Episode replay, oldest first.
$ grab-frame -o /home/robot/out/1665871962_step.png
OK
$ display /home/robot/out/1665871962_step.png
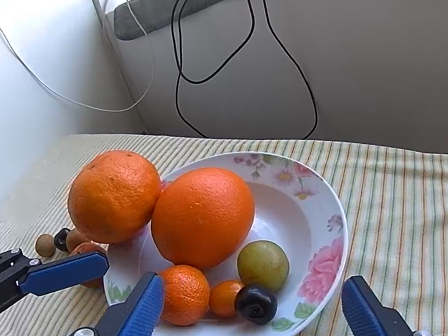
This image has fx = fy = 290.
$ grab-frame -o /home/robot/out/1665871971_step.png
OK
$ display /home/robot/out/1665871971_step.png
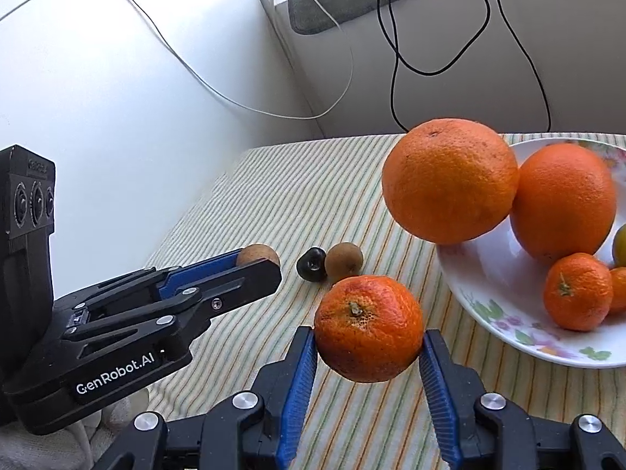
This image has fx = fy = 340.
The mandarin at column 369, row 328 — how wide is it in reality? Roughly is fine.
~4cm
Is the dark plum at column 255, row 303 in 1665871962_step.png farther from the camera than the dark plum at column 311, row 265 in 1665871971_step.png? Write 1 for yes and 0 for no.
0
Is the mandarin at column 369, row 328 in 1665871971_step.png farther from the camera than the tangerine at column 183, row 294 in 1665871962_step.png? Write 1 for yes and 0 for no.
0
